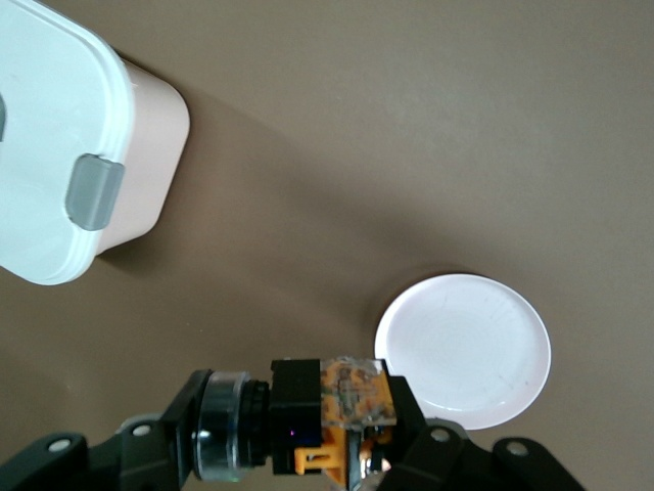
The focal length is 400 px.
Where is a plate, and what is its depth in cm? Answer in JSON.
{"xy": [466, 342], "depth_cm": 44.6}
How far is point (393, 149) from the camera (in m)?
0.424
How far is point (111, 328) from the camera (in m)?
0.559
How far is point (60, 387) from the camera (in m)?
0.604
